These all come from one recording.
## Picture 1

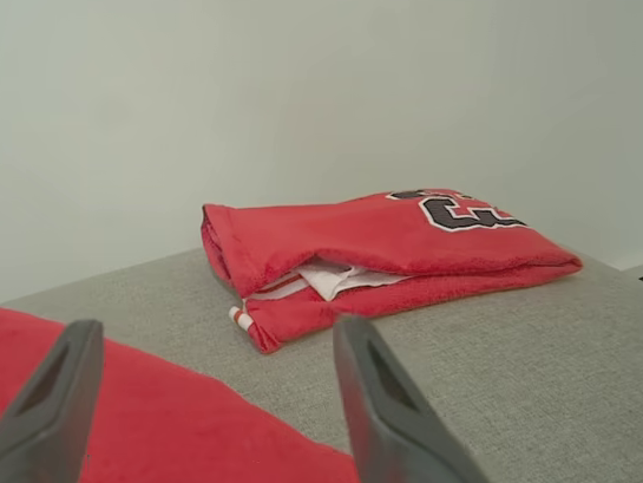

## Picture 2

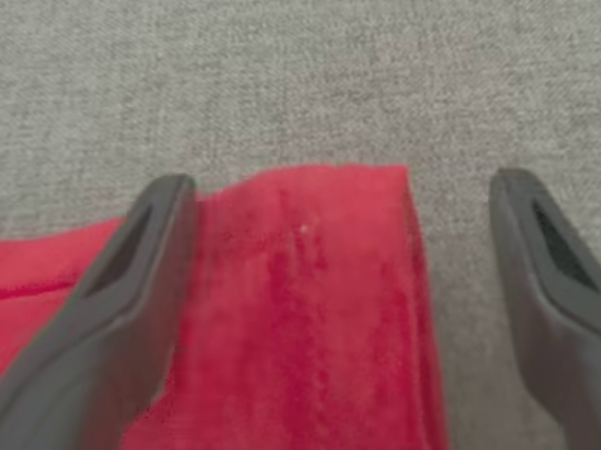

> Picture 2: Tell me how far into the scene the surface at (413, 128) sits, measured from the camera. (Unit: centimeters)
12 centimetres
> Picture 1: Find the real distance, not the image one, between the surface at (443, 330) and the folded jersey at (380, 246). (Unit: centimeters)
7 centimetres
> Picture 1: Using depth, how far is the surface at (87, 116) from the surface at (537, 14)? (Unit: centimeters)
50 centimetres
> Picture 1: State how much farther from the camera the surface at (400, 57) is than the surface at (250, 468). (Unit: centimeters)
47 centimetres
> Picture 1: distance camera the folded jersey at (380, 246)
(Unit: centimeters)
36 centimetres
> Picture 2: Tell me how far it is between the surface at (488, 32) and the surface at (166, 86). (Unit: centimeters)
6 centimetres
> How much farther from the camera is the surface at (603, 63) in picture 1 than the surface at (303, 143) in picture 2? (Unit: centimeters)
64 centimetres
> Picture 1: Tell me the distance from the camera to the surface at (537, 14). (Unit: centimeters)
71 centimetres
